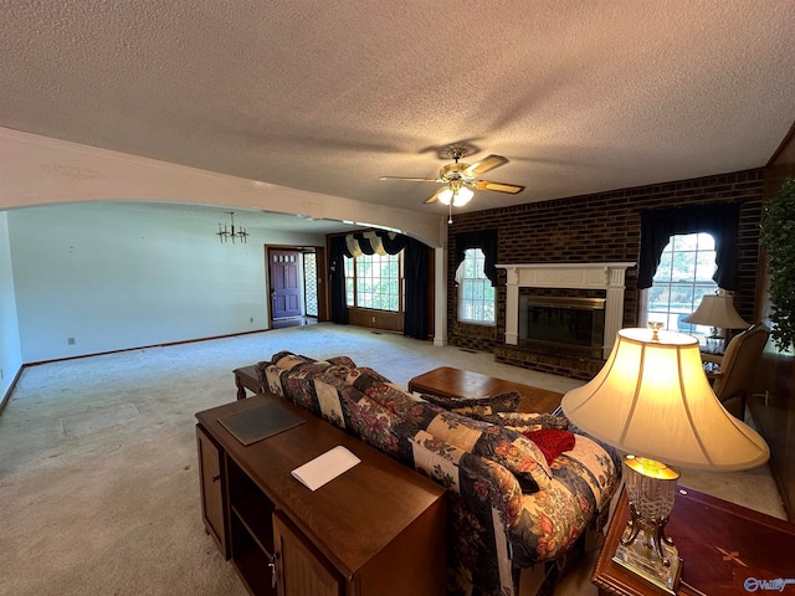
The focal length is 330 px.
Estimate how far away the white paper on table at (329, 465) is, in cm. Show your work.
Endpoints: (300, 483), (353, 453)
True span ≈ 21.2 cm
Span in the image = √((353 - 300)² + (483 - 453)²) = 61 px
Depth = focal length × true span / span in the image = 330 × 21.2 / 61 = 114.7 cm
